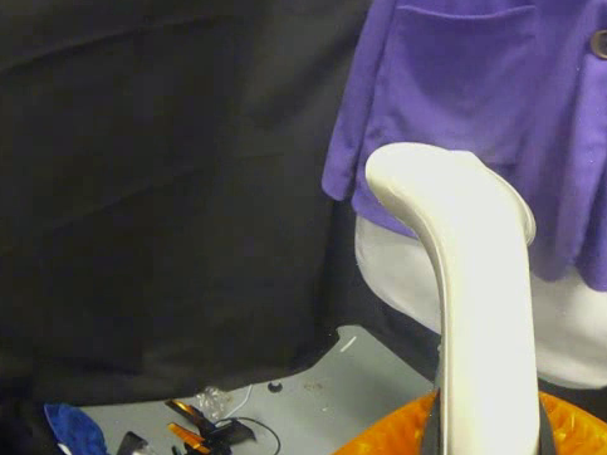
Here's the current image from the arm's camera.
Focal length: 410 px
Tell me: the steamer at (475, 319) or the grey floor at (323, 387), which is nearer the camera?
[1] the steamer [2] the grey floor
1
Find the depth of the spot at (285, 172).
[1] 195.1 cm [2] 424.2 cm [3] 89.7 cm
3
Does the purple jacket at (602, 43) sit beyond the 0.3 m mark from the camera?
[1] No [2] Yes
1
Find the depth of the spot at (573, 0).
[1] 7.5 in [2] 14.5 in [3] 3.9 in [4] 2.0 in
1
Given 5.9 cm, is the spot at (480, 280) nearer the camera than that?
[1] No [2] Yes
1
